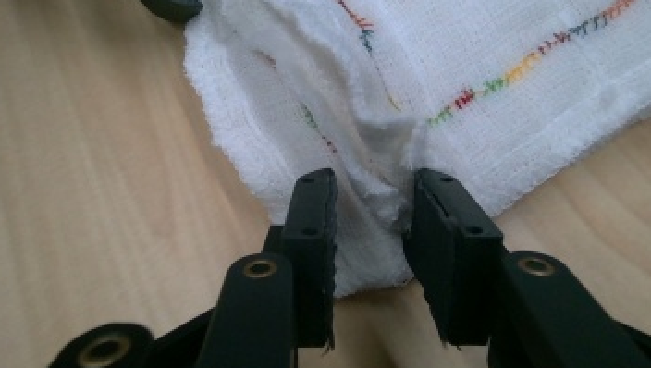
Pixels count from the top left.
### which is nearer, the cloth at (x=522, y=26) or the spot at (x=429, y=246)
spot at (x=429, y=246)

### Report the depth value at the spot at (x=26, y=115). In cm, please.
13.3

### Does the spot at (x=143, y=252) lie beyond 8.1 centimetres of the camera? Yes or no?
Yes.

### distance camera the spot at (x=426, y=137)
In cm, please.
10.1

### Find the depth of the spot at (x=241, y=15). In cm, please.
12.0

### Camera-to-spot at (x=274, y=60) range (cm)?
11.2

### The spot at (x=607, y=222) is how far from the camera (cm)?
11.4

### Roughly how far is the cloth at (x=522, y=26) from the spot at (x=426, y=137) in the actual scene (cm)?
5.3

